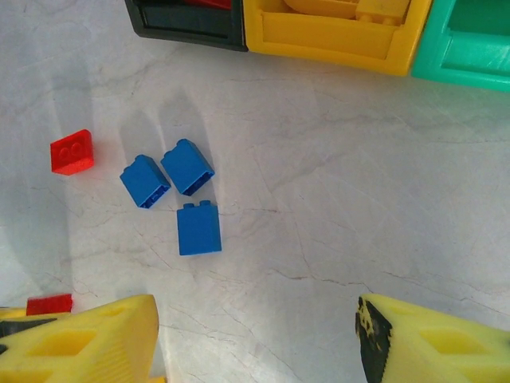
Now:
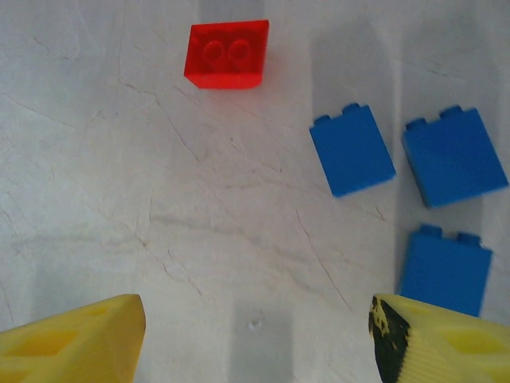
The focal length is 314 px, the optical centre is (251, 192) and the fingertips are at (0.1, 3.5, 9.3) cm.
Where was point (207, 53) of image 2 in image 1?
[61, 155]
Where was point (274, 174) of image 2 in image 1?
[117, 208]
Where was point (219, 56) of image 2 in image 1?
[67, 154]
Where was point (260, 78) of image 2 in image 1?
[92, 158]
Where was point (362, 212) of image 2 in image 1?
[163, 211]
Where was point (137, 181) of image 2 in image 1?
[49, 243]
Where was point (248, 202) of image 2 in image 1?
[108, 229]
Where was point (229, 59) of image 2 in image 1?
[72, 154]
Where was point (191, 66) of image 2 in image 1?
[54, 165]
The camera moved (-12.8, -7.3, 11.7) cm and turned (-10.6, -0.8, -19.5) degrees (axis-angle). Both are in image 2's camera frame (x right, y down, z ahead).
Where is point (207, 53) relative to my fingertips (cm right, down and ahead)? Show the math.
Same point in image 1: (61, 155)
Lens distortion: small
Without the rotation = (61, 155) rotated by (10.6, 0.8, 19.5) degrees = (90, 31)
Shift in x = 90 − 207 = -117 px
Pixels from centre = 90 − 251 = -161 px
Depth = (focal length × move right − pixels from centre × move ahead) ÷ shift = (314 × (-12.8) − (-161) × 11.7) ÷ (-117) = (-4019.2 − (-1883.7)) ÷ (-117) = -2135.5 ÷ (-117) = 18.3 cm
Right of the camera = (x − centre x) × depth ÷ focal length = (207 − 251) × 18.3 ÷ 314 = -2.6 cm
Down from the camera = (y − centre y) × depth ÷ focal length = (53 − 192) × 18.3 ÷ 314 = -8.1 cm
Offset = (right, down, depth) − fingertips = (-2.6, -8.1, 18.3) − (0.1, 3.5, 9.3) = (-2.7, -11.6, 9.0) cm
Between the fingers? no
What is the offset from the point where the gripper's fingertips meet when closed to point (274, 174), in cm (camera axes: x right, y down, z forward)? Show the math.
Same point in image 1: (117, 208)
Lens distortion: small
Without the rotation = (117, 208) rotated by (10.6, 0.8, 19.5) degrees = (132, 105)
Shift in x = 132 − 274 = -142 px
Pixels from centre = 132 − 251 = -119 px
Depth = (focal length × move right − pixels from centre × move ahead) ÷ shift = (314 × (-12.8) − (-119) × 11.7) ÷ (-142) = (-4019.2 − (-1392.3)) ÷ (-142) = -2626.9 ÷ (-142) = 18.5 cm
Right of the camera = (x − centre x) × depth ÷ focal length = (274 − 251) × 18.5 ÷ 314 = 1.4 cm
Down from the camera = (y − centre y) × depth ÷ focal length = (174 − 192) × 18.5 ÷ 314 = -1.1 cm
Offset = (right, down, depth) − fingertips = (1.4, -1.1, 18.5) − (0.1, 3.5, 9.3) = (1.3, -4.6, 9.2) cm
Between the fingers? no
